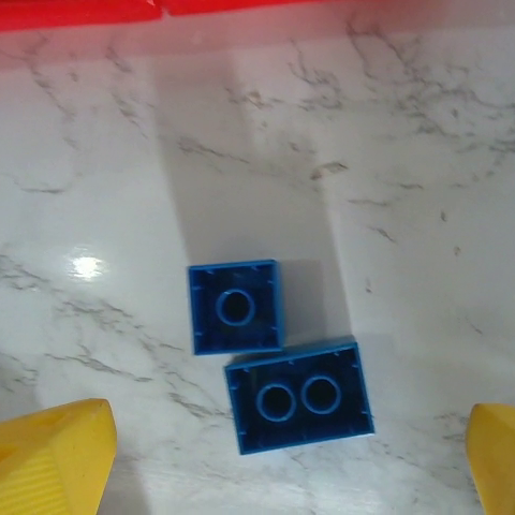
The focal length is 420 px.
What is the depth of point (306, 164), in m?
0.170
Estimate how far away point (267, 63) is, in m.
0.172
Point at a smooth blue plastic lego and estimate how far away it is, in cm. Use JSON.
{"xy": [237, 310], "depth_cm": 15.2}
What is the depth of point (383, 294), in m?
0.166
